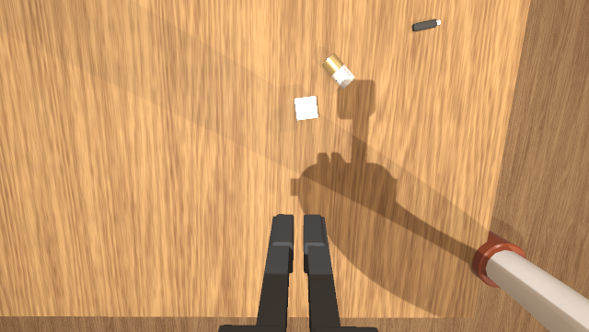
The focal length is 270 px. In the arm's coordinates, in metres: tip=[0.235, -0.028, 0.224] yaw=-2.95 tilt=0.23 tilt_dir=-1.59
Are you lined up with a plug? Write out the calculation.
Plug: at (425, 25)
Going straight down, the gripper lands at: (290, 149)
Offset right in the image ~ 0.211 m
Offset up in the image ~ 0.194 m
Image right, in the arm's axes = (cos(yaw), sin(yaw)) = (cos(-2.95), sin(-2.95)) = (-0.982, -0.190)
Image up, in the arm's axes = (-sin(yaw), cos(yaw)) = (0.190, -0.982)
Move = offset right * image right + offset up * image up = 0.211 * (-0.982, -0.190) + 0.194 * (0.190, -0.982) = (-0.170, -0.231) m
New position = tip + move = (0.235, -0.028) + (-0.170, -0.231) = (0.065, -0.259) m
Length of the move = sqrt((-0.170)**2 + (-0.231)**2) = 0.287 m
Lined up (within 0.02 m)? 0.287 >= 0.02, so no
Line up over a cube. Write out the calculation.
Cube: at (306, 108)
Going straight down, the gripper lands at: (290, 149)
Offset right in the image ~ 0.024 m
Offset up in the image ~ 0.068 m
Image right, in the arm's axes = (cos(yaw), sin(yaw)) = (cos(-2.95), sin(-2.95)) = (-0.982, -0.190)
Image up, in the arm's axes = (-sin(yaw), cos(yaw)) = (0.190, -0.982)
Move = offset right * image right + offset up * image up = 0.024 * (-0.982, -0.190) + 0.068 * (0.190, -0.982) = (-0.011, -0.071) m
New position = tip + move = (0.235, -0.028) + (-0.011, -0.071) = (0.224, -0.099) m
Length of the move = sqrt((-0.011)**2 + (-0.071)**2) = 0.072 m
Lined up before the move (within 0.02 m)? 0.072 >= 0.02, so no
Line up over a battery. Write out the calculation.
Battery: at (338, 71)
Going straight down, the gripper lands at: (290, 149)
Offset right in the image ~ 0.074 m
Offset up in the image ~ 0.122 m
Image right, in the arm's axes = (cos(yaw), sin(yaw)) = (cos(-2.95), sin(-2.95)) = (-0.982, -0.190)
Image up, in the arm's axes = (-sin(yaw), cos(yaw)) = (0.190, -0.982)
Move = offset right * image right + offset up * image up = 0.074 * (-0.982, -0.190) + 0.122 * (0.190, -0.982) = (-0.049, -0.134) m
New position = tip + move = (0.235, -0.028) + (-0.049, -0.134) = (0.186, -0.162) m
Length of the move = sqrt((-0.049)**2 + (-0.134)**2) = 0.143 m
Lined up before the move (within 0.02 m)? 0.143 >= 0.02, so no
